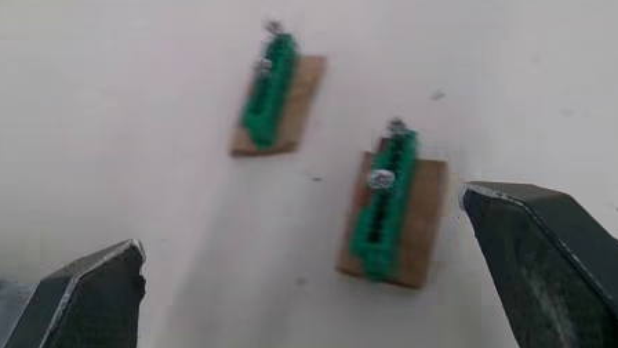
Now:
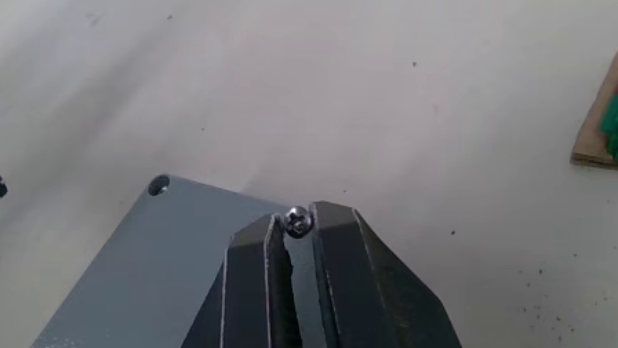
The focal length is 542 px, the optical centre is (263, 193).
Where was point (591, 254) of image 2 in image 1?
[259, 183]
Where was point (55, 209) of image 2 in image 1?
out of view
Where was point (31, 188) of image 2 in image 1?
out of view
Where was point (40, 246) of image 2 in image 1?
out of view
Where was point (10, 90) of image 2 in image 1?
out of view
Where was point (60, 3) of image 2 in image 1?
out of view
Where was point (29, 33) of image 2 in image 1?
out of view
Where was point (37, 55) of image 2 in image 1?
out of view
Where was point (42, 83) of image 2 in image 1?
out of view
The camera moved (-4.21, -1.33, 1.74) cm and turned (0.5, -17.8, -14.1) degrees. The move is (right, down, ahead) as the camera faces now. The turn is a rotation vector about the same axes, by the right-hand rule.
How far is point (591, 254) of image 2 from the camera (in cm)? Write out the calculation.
Same point in image 1: (259, 183)
Lens distortion: small
With the camera's turn undone = (259, 183) rotated by (-0.5, 17.8, 14.1) degrees = (433, 208)
Parallax in x = 433 - 591 = -158 px
Pixels from centre = 433 - 263 = 170 px
Depth = (focal length × move right - pixels from centre × move ahead) / parallax = (542 × (-4.21) - 170 × 1.74) / (-158) = (-2281.82 - 295.8) / (-158) = -2577.62 / (-158) = 16.3 cm
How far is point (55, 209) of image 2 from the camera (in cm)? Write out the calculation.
Same point in image 1: out of view, so can't triangulate
Depth ≈ 25.8 cm
